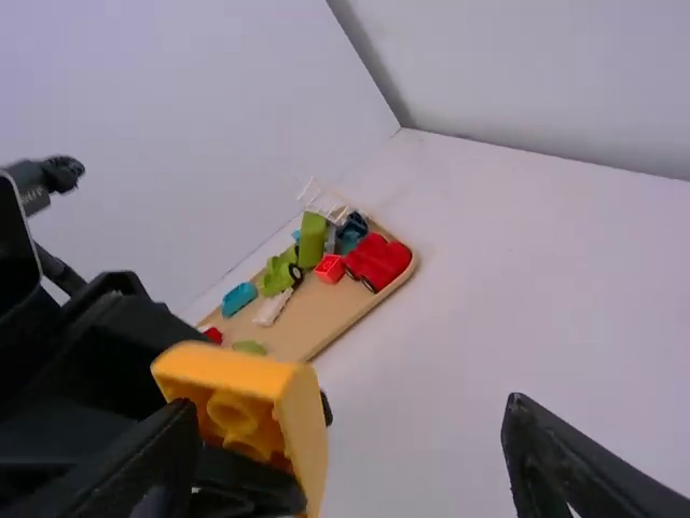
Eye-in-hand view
planar fingertip move to the yellow plastic block at (260, 409): 19 mm to the left, then 4 mm up
the yellow plastic block at (260, 409) range from camera: 92 mm
